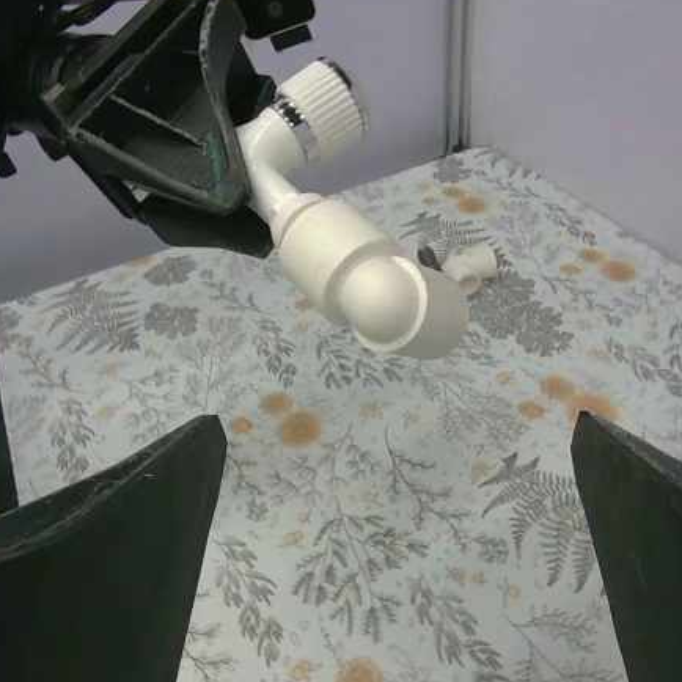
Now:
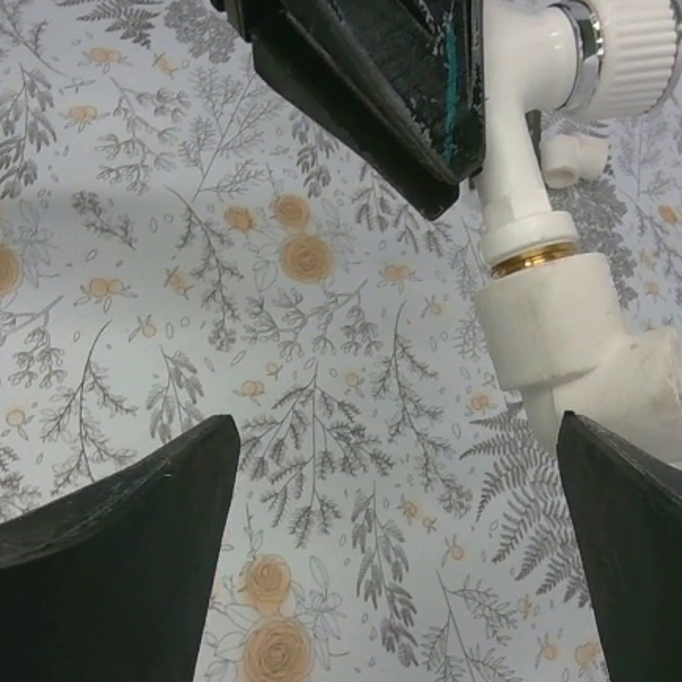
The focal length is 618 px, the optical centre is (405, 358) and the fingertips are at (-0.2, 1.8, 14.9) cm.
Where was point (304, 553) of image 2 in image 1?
[382, 646]
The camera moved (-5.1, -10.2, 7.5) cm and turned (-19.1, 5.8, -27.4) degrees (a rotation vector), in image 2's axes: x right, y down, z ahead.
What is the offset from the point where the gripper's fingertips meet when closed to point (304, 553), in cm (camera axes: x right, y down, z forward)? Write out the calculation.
In image 1: (382, 646)
Lens distortion: small
With the camera's turn undone = (382, 646) rotated by (19.1, -5.8, 27.4) degrees = (250, 378)
Shift in y = 378 - 553 = -175 px
Pixels from centre = 378 - 358 = 20 px
Depth = (focal length * move down - pixels from centre * move ahead) / shift = (618 * (-10.2) - 20 * 7.5) / (-175) = (-6303.6 - 150) / (-175) = -6453.6 / (-175) = 36.9 cm
Right of the camera = (x - centre x) * depth / focal length = (304 - 405) * 36.9 / 618 = -6.0 cm
Down from the camera = (y - centre y) * depth / focal length = (553 - 358) * 36.9 / 618 = 11.6 cm
From the fingertips = (right, down, depth) - fingertips = (-6.0, 11.6, 36.9) - (-0.2, 1.8, 14.9) = (-5.8, 9.8, 22.0) cm
Between the fingers? no
